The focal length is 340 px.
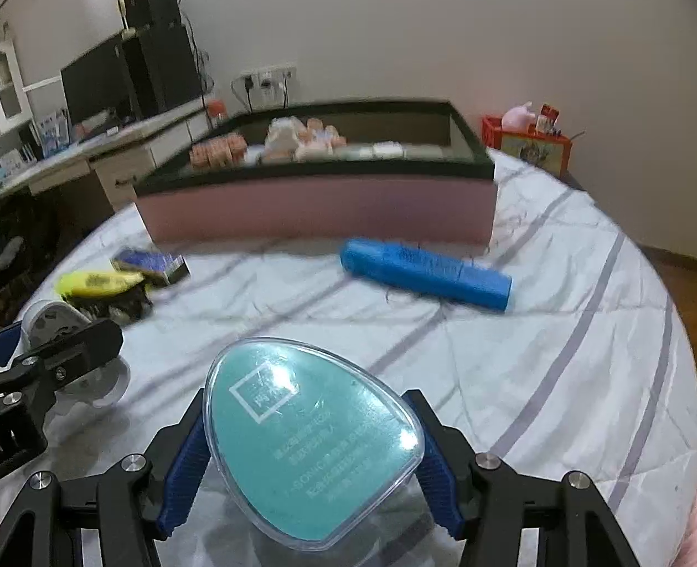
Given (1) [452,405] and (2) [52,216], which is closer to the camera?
(1) [452,405]

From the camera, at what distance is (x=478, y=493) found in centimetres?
6.7

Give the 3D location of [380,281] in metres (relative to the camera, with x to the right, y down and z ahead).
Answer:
(0.018, -0.001, 0.199)

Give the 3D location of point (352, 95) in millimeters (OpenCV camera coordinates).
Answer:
(37, -753, 1220)

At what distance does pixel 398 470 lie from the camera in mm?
77

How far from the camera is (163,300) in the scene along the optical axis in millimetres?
200

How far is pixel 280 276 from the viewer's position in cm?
20.9

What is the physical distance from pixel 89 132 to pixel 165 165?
1.703 m

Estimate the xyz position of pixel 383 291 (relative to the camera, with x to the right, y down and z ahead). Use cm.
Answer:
(2.0, 0.5, 19.3)

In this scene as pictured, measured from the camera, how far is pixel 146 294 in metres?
0.205

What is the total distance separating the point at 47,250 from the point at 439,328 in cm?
199.6

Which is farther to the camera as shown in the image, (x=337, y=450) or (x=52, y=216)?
(x=52, y=216)

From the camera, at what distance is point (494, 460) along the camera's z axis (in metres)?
0.072

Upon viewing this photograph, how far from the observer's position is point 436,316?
0.175 m

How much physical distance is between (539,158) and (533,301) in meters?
1.146

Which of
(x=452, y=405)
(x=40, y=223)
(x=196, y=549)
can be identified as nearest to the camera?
(x=196, y=549)

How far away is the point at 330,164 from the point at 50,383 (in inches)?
7.56

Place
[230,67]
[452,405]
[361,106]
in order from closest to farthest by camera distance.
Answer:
[452,405]
[361,106]
[230,67]

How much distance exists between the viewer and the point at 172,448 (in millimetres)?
72

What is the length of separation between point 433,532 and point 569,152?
4.331 ft

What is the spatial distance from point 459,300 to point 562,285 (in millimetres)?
74

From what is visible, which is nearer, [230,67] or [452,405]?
[452,405]

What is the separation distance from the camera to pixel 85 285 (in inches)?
7.96
